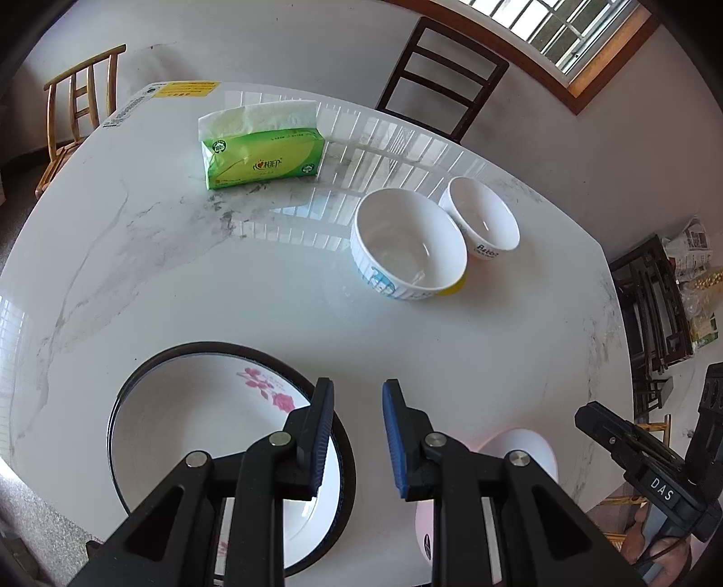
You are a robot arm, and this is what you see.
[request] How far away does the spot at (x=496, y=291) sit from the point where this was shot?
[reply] ~0.340 m
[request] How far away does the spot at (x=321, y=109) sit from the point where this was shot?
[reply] ~0.380 m
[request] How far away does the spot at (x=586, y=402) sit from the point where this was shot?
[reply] ~0.338 m
